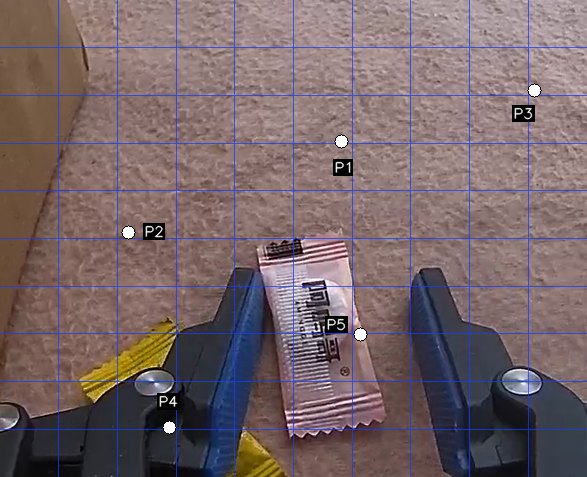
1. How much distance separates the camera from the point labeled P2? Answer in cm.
13.7 centimeters
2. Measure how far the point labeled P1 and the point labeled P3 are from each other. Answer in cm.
6.7 centimeters
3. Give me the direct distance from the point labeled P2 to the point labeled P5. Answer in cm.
6.6 centimeters
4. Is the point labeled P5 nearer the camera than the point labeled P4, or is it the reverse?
the point labeled P4
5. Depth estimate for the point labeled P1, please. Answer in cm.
14.8 centimeters
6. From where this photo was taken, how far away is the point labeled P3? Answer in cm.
15.3 centimeters
